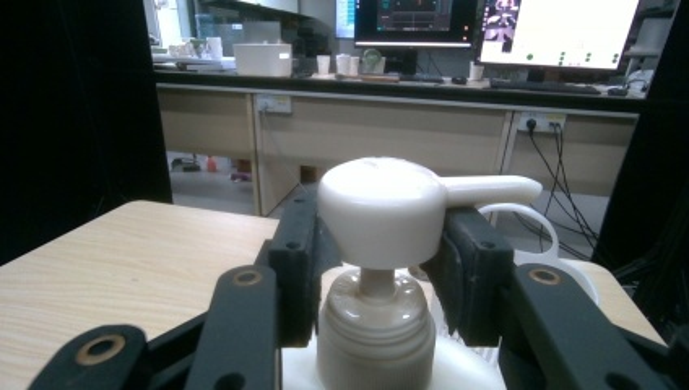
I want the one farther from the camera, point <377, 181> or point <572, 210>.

point <572, 210>

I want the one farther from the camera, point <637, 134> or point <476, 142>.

point <476, 142>

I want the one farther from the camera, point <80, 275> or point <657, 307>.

point <657, 307>

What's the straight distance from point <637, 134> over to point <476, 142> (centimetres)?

56.1 cm

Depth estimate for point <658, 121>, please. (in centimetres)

103.9 cm

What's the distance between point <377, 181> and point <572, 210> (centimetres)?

175.5 cm

